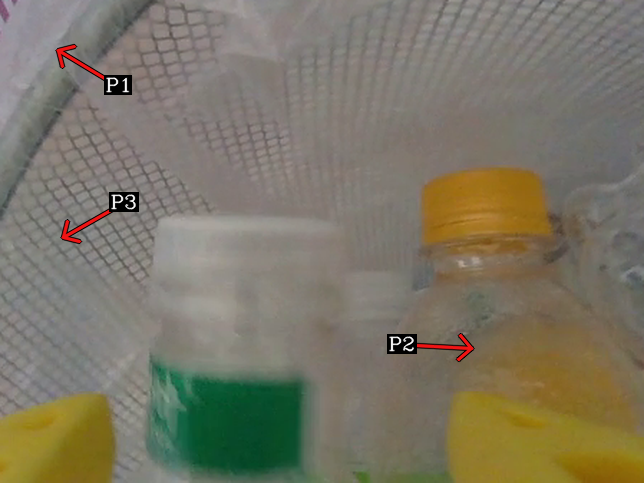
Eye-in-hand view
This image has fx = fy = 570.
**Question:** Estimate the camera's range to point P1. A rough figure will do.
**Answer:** 11 centimeters, roughly.

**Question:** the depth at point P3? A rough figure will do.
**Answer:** Estimated at 14 centimeters.

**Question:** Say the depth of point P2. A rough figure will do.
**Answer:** 13 centimeters, roughly.

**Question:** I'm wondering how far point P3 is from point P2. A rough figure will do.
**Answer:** Roughly 10 centimeters in a straight line.

